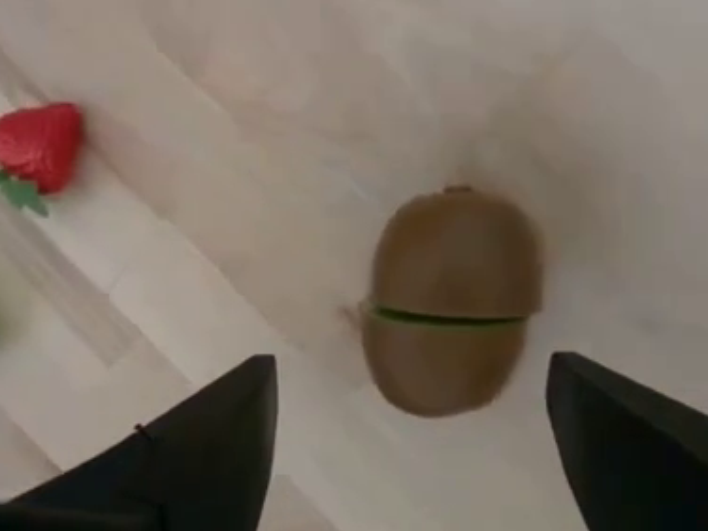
The spot at pixel 377,328 is less than 8 cm from camera, true?
no
Distance of the spot at pixel 691,319 from the lens?
about 18.6 cm
What's the z-distance of the spot at pixel 125,213 from the camera?
about 23.5 cm
Is the spot at pixel 454,48 nearer the camera than the spot at pixel 209,356, or is it the reverse?
the spot at pixel 454,48
